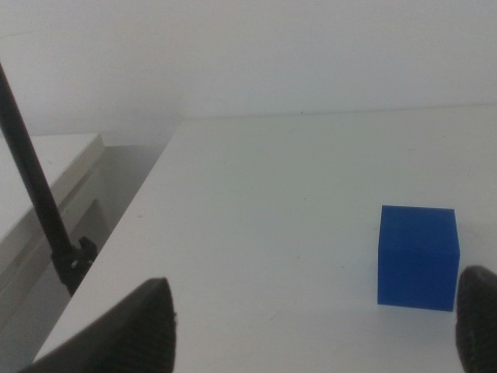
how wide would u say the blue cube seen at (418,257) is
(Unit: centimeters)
Approx. 5.0 centimeters.

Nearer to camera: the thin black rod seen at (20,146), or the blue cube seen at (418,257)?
The blue cube.

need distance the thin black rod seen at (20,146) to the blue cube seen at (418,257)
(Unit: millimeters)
Approx. 348 millimeters.

